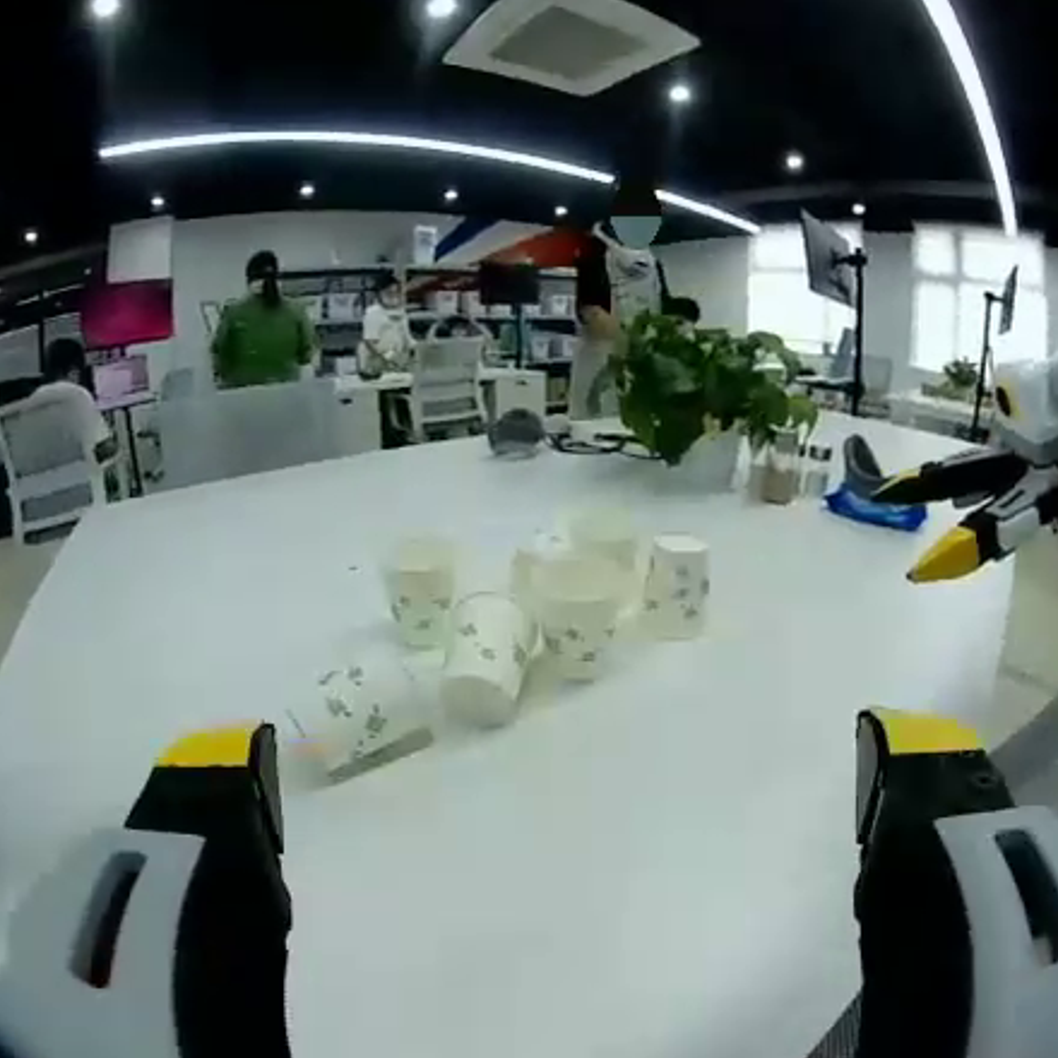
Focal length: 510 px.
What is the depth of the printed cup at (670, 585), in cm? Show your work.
Real size: about 6.0 cm
Edge pixels: (645, 583), (710, 590)
Size in the image = sqrt((710 - 645)^2 + (590 - 583)^2) = 65 px
Distance = focal length * real size / size in the image = 510 * 6.0 / 65 = 47.1 cm
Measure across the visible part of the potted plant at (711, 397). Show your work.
Real size: about 22.7 cm
Edge pixels: (701, 458), (724, 330)
Size in the image = sqrt((724 - 701)^2 + (458 - 330)^2) = 130 px
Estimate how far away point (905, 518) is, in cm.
65.0
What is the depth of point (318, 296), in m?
4.428
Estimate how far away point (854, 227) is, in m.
4.636
